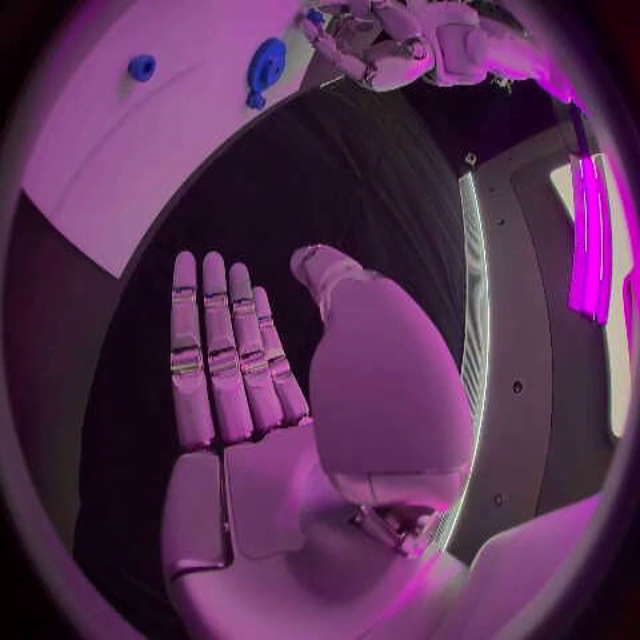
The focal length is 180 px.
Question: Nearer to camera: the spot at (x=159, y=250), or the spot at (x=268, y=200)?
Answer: spot at (x=159, y=250)

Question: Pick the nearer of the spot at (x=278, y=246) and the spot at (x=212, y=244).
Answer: spot at (x=212, y=244)

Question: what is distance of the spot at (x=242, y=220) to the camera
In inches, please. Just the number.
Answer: 8.0

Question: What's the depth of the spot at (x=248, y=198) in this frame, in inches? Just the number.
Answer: 8.2

